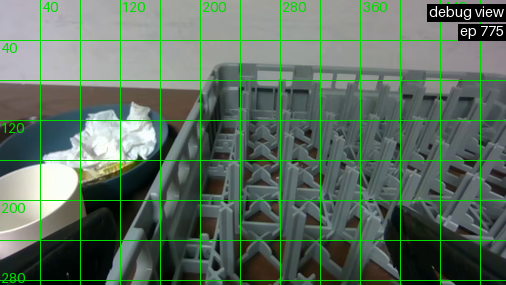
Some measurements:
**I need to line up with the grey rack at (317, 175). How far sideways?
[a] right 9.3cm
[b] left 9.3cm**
a

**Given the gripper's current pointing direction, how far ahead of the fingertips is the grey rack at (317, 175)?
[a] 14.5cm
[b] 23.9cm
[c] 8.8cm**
b

